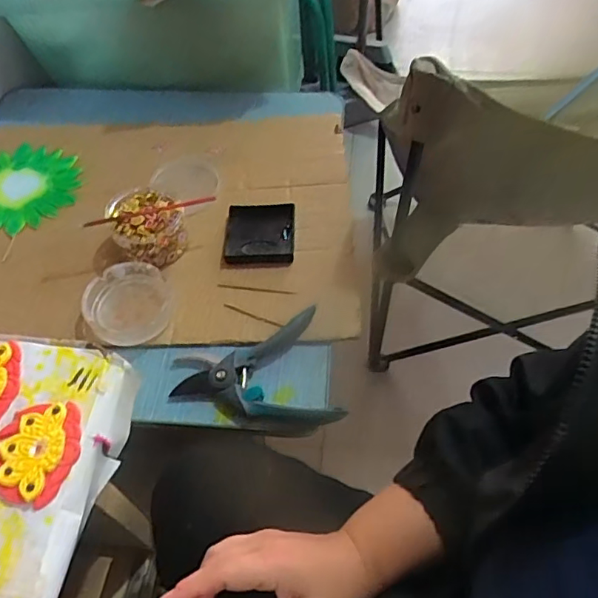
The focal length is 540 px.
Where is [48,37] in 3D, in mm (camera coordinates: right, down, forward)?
(-409, -427, 880)

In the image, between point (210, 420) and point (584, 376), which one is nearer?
point (584, 376)

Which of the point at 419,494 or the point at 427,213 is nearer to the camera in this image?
the point at 419,494

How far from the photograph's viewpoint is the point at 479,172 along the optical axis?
27.08 inches

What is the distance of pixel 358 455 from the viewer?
3.205 feet

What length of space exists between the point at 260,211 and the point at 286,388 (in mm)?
264

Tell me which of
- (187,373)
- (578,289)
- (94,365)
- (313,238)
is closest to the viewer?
(94,365)

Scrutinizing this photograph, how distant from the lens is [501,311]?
1.262 m

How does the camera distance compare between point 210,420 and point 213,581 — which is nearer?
point 213,581

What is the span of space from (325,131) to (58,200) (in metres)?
0.421

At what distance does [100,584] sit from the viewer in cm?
57.7

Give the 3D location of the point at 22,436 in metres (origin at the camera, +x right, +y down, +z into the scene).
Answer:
(-0.214, 0.106, 0.418)

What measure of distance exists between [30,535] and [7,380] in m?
0.129

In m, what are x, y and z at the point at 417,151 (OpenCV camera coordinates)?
(0.142, -0.176, 0.643)

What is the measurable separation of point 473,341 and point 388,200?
0.524 m

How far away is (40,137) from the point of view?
873mm

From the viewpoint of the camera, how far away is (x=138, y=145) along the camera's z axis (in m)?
0.872

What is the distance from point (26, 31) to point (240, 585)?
910 millimetres

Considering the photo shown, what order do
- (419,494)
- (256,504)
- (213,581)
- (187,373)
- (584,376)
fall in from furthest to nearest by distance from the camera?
(187,373) → (256,504) → (419,494) → (213,581) → (584,376)

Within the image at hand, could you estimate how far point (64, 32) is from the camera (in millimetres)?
867

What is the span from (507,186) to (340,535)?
20.70 inches

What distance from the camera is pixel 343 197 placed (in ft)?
2.557

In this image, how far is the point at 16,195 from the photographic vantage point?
0.791m
